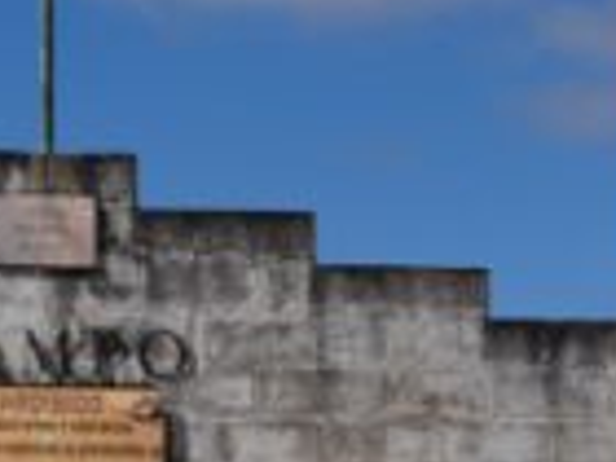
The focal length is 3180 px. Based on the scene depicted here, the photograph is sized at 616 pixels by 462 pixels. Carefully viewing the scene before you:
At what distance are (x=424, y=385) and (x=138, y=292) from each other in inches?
95.1

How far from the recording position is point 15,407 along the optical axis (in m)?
24.3

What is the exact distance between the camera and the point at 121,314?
2468 cm

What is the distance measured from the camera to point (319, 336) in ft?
82.4

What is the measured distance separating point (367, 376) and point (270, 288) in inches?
40.8

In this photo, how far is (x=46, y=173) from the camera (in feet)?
80.9

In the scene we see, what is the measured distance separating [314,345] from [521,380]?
174cm

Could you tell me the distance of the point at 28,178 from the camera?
2461 cm

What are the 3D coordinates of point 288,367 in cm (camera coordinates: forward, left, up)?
(2499, 16, -107)

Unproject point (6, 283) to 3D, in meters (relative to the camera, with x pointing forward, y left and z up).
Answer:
(24.46, 2.32, -0.41)

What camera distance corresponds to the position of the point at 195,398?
24.7 m

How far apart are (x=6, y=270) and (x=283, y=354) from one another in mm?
2294

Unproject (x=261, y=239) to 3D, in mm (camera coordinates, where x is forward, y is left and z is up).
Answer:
(25052, 366, -70)

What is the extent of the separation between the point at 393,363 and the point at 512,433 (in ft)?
3.69

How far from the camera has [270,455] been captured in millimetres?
24875

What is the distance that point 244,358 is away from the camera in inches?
980

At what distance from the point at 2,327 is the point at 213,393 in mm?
1735

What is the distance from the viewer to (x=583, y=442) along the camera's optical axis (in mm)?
25713
